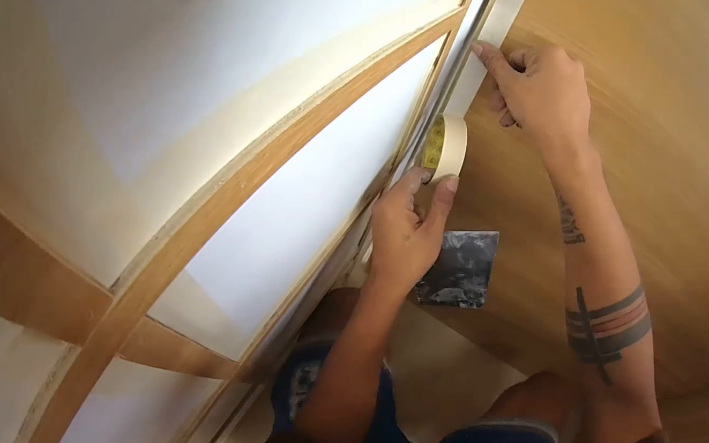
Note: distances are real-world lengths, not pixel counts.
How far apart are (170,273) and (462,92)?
32.5 cm

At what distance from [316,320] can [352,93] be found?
1.583ft

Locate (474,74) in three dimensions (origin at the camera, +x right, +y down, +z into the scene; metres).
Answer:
(0.124, -0.157, 0.307)

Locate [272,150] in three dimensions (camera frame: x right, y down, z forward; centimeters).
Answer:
(-3.1, -2.7, 12.0)

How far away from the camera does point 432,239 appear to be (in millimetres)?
338

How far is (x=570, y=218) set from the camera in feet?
0.772

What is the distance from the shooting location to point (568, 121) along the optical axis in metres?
0.220

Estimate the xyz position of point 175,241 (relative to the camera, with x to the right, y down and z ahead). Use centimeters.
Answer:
(-5.8, 0.6, 9.6)

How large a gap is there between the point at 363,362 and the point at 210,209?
308 millimetres

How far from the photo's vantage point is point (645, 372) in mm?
183

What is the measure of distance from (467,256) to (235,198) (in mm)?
297

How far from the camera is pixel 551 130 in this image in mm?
228

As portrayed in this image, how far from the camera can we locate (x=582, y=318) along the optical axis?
235 millimetres

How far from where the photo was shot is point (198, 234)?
0.348 feet

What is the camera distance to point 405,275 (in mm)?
338

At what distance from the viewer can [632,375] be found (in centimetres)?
18.6
